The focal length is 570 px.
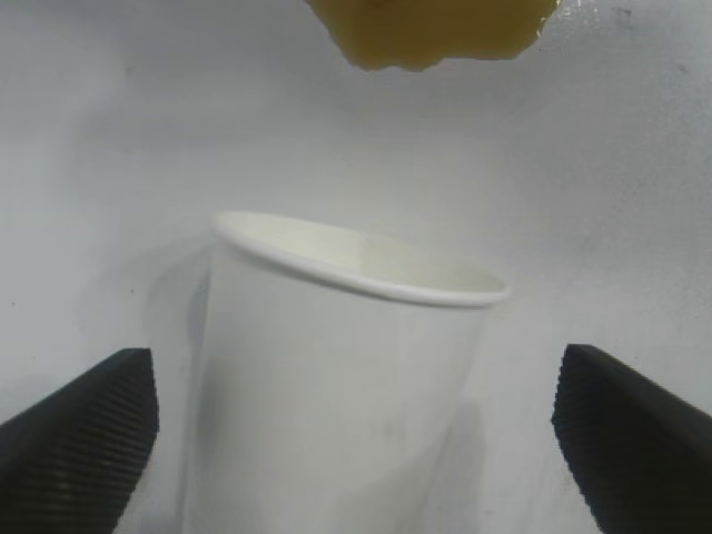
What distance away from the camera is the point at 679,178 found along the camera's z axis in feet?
0.562

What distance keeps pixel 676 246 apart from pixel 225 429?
0.452ft

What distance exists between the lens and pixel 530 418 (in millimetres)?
169

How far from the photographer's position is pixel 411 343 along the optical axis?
10.3cm

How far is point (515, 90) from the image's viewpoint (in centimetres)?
17.2

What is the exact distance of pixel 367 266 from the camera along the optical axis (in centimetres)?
17.1

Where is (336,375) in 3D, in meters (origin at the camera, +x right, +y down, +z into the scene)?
(-0.005, 0.022, 0.103)

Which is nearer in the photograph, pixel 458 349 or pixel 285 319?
pixel 285 319

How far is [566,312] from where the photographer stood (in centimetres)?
17.0

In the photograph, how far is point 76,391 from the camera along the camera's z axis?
0.098 meters

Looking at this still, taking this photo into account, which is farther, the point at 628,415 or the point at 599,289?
the point at 599,289

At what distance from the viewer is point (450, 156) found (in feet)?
0.563

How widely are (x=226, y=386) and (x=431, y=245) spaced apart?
3.16 inches

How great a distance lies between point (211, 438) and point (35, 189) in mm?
103

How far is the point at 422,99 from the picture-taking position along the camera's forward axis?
0.172 m

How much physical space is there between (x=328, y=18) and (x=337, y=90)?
0.021 meters

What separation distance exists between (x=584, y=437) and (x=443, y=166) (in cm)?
8.8

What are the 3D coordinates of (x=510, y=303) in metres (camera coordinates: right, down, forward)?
(0.043, 0.015, 0.171)

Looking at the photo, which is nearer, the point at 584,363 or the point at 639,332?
the point at 584,363

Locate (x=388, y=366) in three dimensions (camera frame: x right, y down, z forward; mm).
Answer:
(5, 21, 103)

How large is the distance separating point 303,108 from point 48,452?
11.7 centimetres
